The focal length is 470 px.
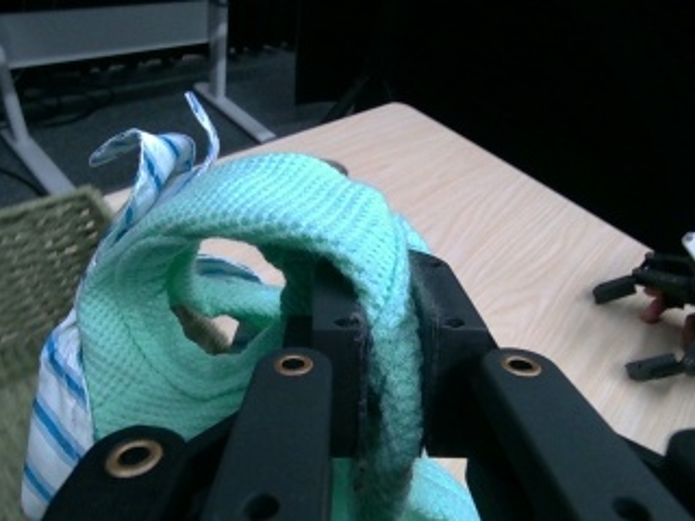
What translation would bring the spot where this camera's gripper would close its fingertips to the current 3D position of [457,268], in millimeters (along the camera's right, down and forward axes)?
(109, 1, 390)

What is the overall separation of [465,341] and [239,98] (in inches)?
85.03

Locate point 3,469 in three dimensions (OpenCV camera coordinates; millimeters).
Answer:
(-208, 126, 277)

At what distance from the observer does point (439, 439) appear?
8.3cm

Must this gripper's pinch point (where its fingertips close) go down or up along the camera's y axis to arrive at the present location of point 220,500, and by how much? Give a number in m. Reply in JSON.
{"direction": "down", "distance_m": 0.016}

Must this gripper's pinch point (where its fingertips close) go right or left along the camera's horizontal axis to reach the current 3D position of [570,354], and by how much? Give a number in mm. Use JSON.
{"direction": "right", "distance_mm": 203}

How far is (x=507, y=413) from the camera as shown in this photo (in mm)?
62

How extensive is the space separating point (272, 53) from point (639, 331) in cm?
238.1

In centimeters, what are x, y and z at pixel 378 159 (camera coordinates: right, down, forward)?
(4.1, -13.4, 62.8)

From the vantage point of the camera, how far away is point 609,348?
46.5cm

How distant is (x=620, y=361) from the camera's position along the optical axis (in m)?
0.455

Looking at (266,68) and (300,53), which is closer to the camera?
(300,53)

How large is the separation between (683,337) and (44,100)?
205.8 cm

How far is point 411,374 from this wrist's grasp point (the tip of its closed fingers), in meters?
0.032

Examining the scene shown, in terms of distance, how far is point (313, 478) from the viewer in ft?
0.162

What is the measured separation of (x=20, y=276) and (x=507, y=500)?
33.9 cm

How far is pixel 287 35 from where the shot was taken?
249.4 centimetres

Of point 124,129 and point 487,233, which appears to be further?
point 124,129

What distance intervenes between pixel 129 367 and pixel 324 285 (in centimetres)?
7.3

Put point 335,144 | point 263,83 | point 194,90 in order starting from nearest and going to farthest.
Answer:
point 335,144, point 194,90, point 263,83

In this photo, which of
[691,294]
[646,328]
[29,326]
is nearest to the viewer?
[29,326]

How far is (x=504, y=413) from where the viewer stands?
62 millimetres

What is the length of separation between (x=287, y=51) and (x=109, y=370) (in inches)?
104.55

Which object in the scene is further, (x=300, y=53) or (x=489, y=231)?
(x=300, y=53)

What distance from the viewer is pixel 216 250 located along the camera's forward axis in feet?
1.472

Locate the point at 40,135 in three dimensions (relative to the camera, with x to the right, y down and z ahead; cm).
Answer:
(-106.7, -43.4, 160.1)

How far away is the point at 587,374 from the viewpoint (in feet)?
1.427
